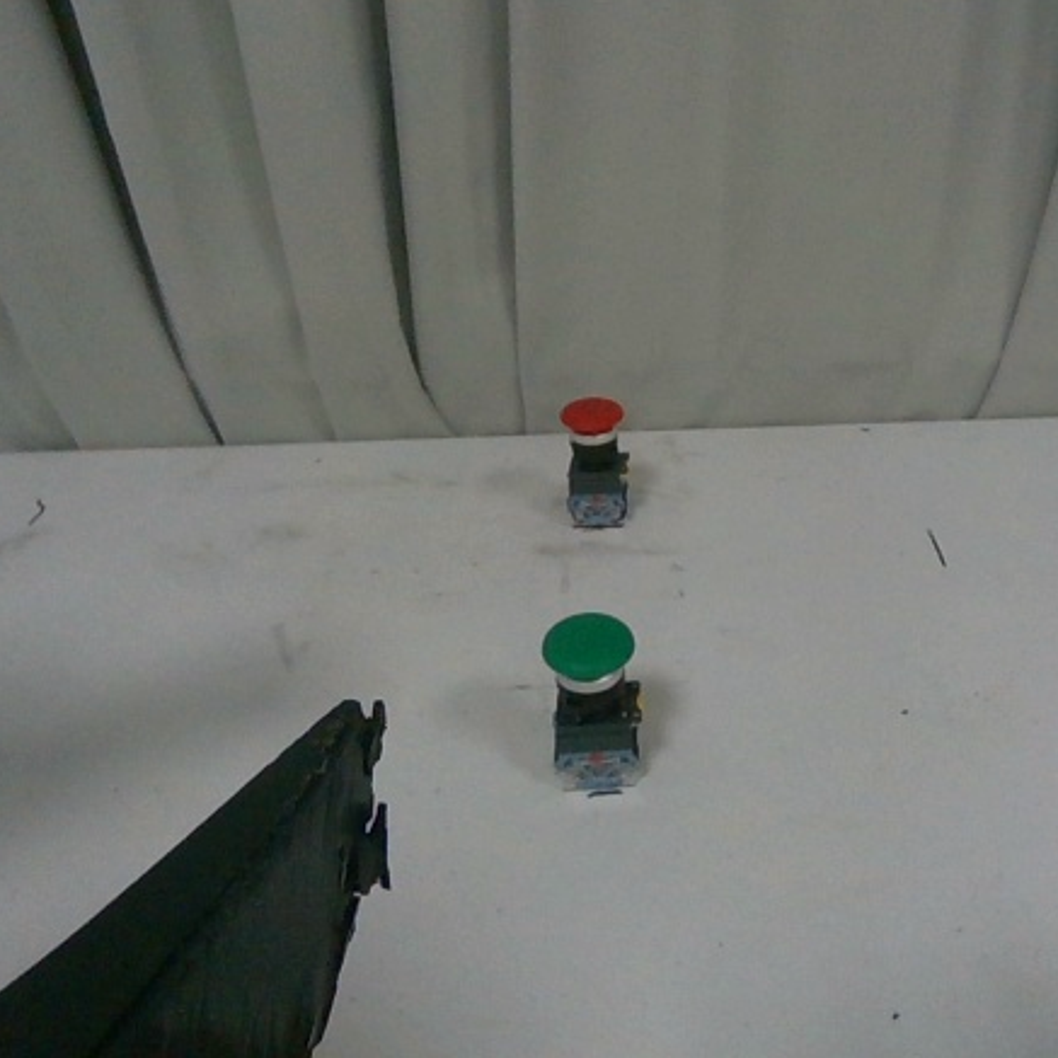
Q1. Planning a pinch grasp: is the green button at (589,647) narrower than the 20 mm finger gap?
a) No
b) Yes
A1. a

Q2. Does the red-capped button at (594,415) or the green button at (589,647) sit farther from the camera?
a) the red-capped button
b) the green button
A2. a

